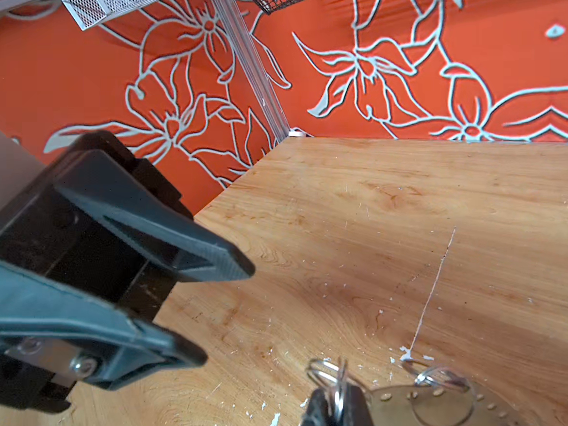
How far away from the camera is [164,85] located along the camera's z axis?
738 millimetres

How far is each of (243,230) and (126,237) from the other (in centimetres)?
46.9

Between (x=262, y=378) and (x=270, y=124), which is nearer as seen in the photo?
(x=262, y=378)

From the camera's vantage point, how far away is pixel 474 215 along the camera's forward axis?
0.39m

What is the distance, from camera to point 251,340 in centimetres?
40.8

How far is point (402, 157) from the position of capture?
56.4 cm

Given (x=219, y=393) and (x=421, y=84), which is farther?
(x=421, y=84)

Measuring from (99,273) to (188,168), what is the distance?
66.2 cm

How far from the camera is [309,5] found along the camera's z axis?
0.63 meters

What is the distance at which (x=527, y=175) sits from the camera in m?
0.39

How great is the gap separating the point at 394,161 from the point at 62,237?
0.52 meters

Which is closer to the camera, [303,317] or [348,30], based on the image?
[303,317]

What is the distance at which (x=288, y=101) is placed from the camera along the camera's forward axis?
0.84 m

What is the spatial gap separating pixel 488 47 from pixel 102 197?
52.6 centimetres

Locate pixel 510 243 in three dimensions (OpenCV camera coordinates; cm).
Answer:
(25.6, 3.2, 33.1)

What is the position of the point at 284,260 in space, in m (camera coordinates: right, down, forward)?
(0.004, 0.067, 0.496)

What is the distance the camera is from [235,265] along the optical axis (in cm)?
11.4
